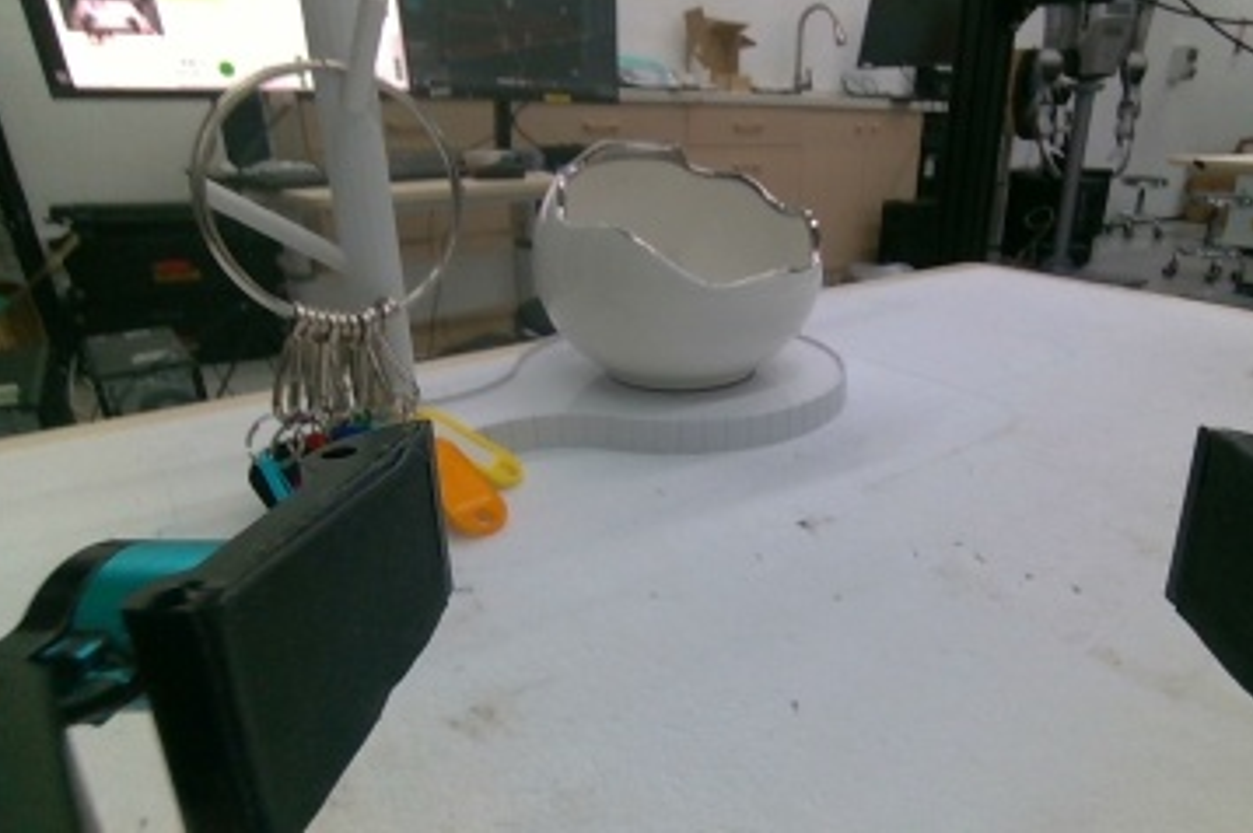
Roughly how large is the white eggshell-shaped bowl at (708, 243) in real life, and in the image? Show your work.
Real size ≈ 12.3 cm
Edge pixels: (541, 219), (799, 328)
Apparent size = sqrt((799 - 541)^2 + (328 - 219)^2) = 280 px
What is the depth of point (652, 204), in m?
0.392
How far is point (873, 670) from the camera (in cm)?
20.0
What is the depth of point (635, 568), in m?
0.242
